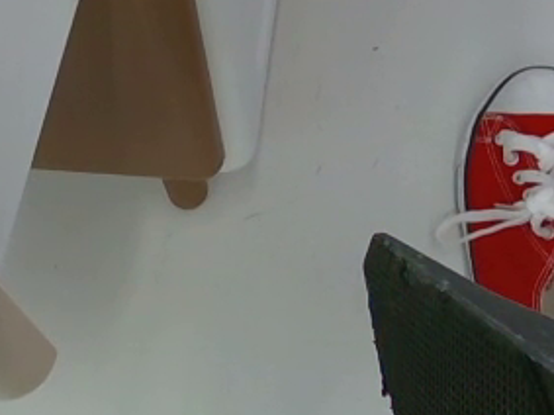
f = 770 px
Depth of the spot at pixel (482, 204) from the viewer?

20.9 in

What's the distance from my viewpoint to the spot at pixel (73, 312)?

21.4 in

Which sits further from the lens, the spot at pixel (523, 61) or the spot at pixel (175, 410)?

The spot at pixel (523, 61)

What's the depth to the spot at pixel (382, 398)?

20.0 in

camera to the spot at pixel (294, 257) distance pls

21.9 in

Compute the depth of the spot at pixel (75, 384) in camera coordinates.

20.4 in

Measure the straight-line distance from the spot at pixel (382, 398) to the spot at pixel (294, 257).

4.4 in

